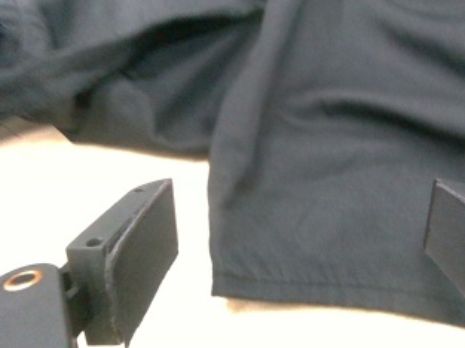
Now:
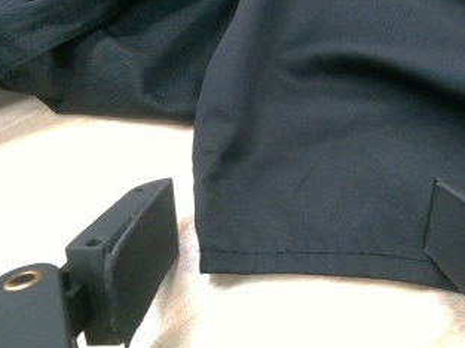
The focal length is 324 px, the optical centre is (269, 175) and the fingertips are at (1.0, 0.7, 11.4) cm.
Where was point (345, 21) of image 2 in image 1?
[342, 73]
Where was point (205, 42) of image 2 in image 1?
[212, 89]
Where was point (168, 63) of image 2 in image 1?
[178, 105]
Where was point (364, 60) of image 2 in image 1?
[364, 103]
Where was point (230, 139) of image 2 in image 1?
[243, 169]
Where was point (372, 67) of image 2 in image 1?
[370, 110]
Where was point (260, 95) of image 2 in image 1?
[265, 131]
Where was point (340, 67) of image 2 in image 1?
[341, 111]
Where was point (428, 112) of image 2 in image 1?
[419, 151]
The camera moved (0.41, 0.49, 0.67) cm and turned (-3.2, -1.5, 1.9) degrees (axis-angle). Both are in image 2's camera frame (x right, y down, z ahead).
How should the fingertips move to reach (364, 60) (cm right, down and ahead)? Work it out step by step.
In image 1: (364, 103)
Lens distortion: small
With the camera's turn undone = (364, 103) rotated by (3.2, 1.5, -1.9) degrees = (372, 80)
Parallax in y = 80 - 60 = 20 px
Pixels from centre = 80 - 175 = -95 px
Depth = (focal length * move down - pixels from centre * move ahead) / parallax = (324 * 0.49 - (-95) * 0.67) / 20 = (158.76 - (-63.65)) / 20 = 222.41 / 20 = 11.1 cm
Right of the camera = (x - centre x) * depth / focal length = (364 - 269) * 11.1 / 324 = 3.3 cm
Down from the camera = (y - centre y) * depth / focal length = (60 - 175) * 11.1 / 324 = -3.9 cm
Offset = (right, down, depth) - fingertips = (3.3, -3.9, 11.1) - (1.0, 0.7, 11.4) = (2.3, -4.6, -0.3) cm
If I closed now, would that point be between the fingertips? no
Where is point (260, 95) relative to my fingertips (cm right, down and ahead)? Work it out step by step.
In image 1: (265, 131)
Lens distortion: small
With the camera's turn undone = (265, 131) rotated by (3.2, 1.5, -1.9) degrees = (272, 112)
Parallax in y = 112 - 95 = 17 px
Pixels from centre = 112 - 175 = -63 px
Depth = (focal length * move down - pixels from centre * move ahead) / parallax = (324 * 0.49 - (-63) * 0.67) / 17 = (158.76 - (-42.21)) / 17 = 200.97 / 17 = 11.8 cm
Right of the camera = (x - centre x) * depth / focal length = (260 - 269) * 11.8 / 324 = -0.3 cm
Down from the camera = (y - centre y) * depth / focal length = (95 - 175) * 11.8 / 324 = -2.9 cm
Offset = (right, down, depth) - fingertips = (-0.3, -2.9, 11.8) - (1.0, 0.7, 11.4) = (-1.3, -3.6, 0.4) cm
If I closed now, would that point be between the fingertips? no
